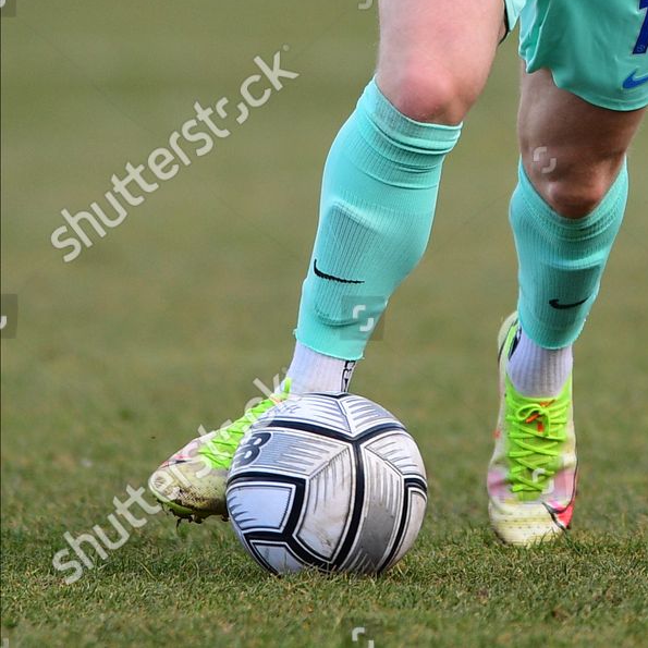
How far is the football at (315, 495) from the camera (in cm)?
685.9
